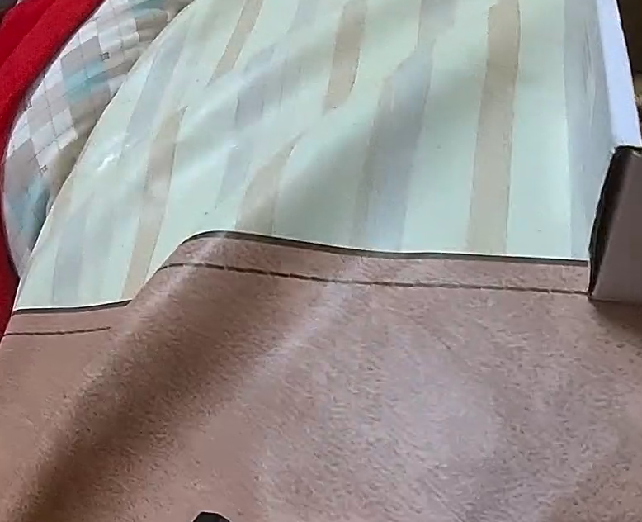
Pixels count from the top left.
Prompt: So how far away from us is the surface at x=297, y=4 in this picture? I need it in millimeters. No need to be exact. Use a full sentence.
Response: The surface at x=297, y=4 has a depth from the camera of 283 millimetres.

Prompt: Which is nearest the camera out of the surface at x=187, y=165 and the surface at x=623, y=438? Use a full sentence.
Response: The surface at x=187, y=165 and the surface at x=623, y=438 differ in depth, and the closer of them is the surface at x=623, y=438.

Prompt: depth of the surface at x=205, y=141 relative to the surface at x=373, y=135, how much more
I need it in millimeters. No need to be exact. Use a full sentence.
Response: How much farther the surface at x=205, y=141 is than the surface at x=373, y=135 from the camera: 51 millimetres.

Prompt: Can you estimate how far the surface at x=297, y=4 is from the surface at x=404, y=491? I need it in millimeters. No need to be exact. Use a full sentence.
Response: Between the surface at x=404, y=491 and the surface at x=297, y=4, the distance is 273 millimetres.

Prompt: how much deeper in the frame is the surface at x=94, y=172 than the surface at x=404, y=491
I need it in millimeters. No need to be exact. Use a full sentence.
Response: From the viewpoint, the surface at x=94, y=172 is farther than the surface at x=404, y=491 by approximately 131 millimetres.

